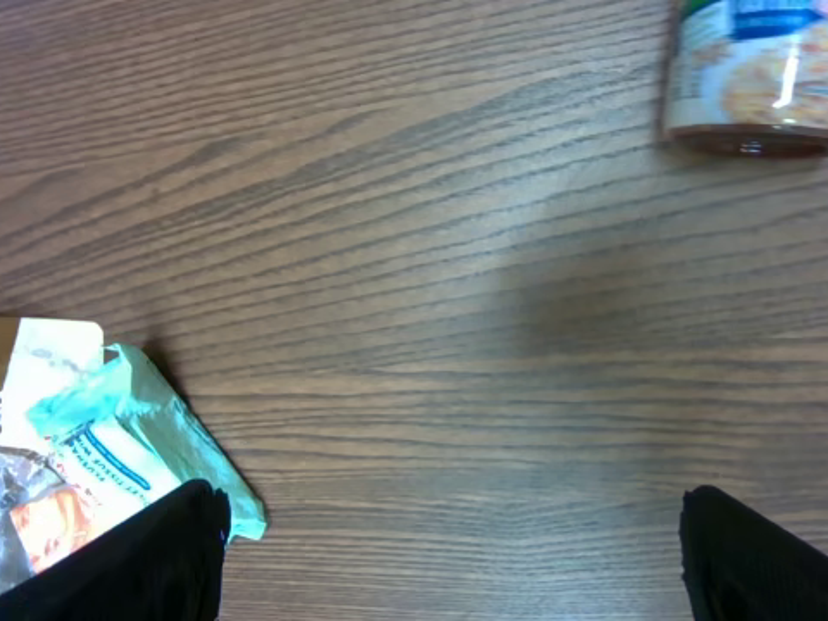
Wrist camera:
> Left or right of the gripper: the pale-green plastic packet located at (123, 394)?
left
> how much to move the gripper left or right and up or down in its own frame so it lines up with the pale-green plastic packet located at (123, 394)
16.5 cm left / 7.7 cm down
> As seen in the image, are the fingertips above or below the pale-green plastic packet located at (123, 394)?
below
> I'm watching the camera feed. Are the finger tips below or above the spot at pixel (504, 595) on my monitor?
above
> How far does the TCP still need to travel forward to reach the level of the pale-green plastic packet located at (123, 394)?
roughly 15.2 cm
